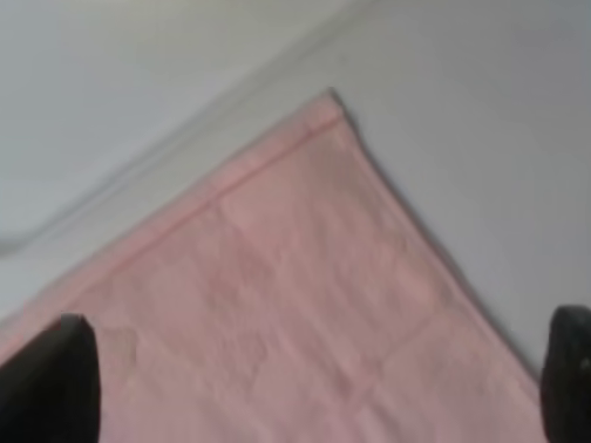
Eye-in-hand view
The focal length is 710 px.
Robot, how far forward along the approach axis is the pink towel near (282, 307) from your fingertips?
Something like 18.2 centimetres.
